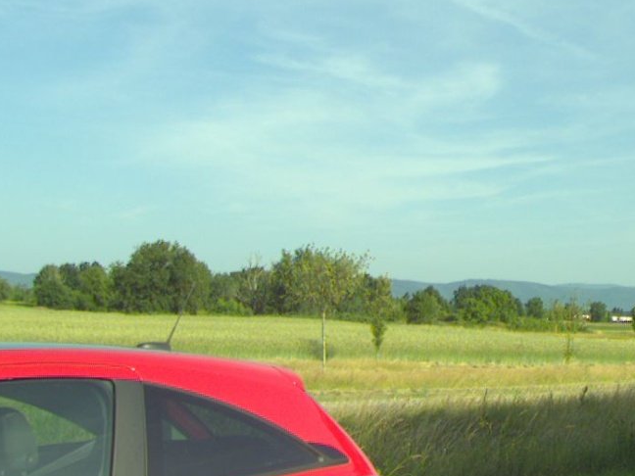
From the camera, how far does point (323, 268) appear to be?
32.5 meters

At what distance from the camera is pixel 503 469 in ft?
36.8

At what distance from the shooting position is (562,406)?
19.3 metres

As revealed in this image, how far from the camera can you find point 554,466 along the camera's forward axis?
38.4 ft

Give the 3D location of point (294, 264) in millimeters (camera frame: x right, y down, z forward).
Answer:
(-772, 932, 32638)

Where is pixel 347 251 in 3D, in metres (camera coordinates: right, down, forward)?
(1.01, 0.48, 33.25)

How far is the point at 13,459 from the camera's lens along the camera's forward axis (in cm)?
391

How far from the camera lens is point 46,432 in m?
2.80

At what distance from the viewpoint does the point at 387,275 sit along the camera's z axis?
4960 cm

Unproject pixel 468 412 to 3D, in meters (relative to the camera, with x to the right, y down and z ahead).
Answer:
(2.85, 3.18, 18.02)

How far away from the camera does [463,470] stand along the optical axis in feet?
36.3

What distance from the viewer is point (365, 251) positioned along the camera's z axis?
33.1 m
